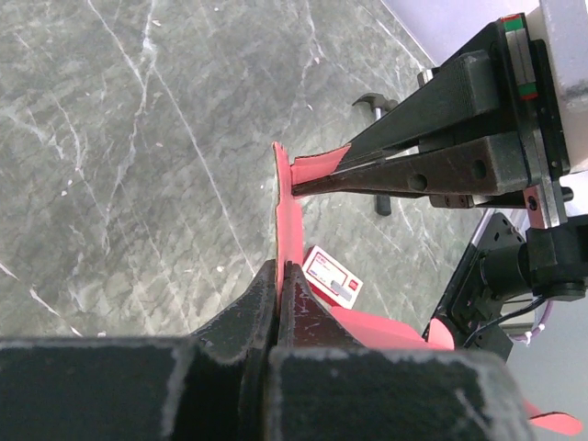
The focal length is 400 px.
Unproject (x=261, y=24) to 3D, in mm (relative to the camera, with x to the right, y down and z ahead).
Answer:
(-39, -238, 482)

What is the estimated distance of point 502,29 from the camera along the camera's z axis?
0.453ft

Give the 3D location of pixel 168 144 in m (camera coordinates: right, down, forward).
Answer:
(-0.120, -0.073, 0.384)

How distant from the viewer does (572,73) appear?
11.8 centimetres

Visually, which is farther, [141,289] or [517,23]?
[141,289]

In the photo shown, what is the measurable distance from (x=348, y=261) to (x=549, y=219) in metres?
0.298

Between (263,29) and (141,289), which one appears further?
(263,29)

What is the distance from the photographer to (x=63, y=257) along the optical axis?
31.7 cm

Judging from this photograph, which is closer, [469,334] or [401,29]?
[469,334]

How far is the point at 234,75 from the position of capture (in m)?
0.442

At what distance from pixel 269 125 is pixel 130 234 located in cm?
19.2

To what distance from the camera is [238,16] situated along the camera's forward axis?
46.9cm

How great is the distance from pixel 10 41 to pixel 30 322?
0.242 metres

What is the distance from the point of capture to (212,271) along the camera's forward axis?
36.8 centimetres

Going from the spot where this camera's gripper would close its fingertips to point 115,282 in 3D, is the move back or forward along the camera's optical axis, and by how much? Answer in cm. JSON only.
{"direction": "forward", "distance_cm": 17.9}

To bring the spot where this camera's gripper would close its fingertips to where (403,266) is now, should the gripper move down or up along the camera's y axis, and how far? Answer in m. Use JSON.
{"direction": "down", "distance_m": 0.037}

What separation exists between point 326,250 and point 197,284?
144 millimetres

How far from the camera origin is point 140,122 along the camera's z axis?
0.378 m

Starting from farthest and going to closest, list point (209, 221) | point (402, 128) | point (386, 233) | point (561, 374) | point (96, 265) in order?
point (561, 374) > point (386, 233) > point (209, 221) > point (96, 265) > point (402, 128)

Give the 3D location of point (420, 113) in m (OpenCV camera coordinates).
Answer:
(0.053, -0.045, 0.166)

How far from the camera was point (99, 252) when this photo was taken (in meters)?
0.330

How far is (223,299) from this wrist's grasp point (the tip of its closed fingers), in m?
0.231

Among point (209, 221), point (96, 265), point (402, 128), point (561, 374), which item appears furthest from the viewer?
point (561, 374)

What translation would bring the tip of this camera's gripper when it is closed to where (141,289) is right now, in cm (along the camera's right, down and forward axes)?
(-12.6, 4.0, 18.6)

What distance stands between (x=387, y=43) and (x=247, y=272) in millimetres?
414

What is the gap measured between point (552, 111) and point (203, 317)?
0.301m

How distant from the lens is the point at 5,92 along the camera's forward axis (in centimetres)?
33.2
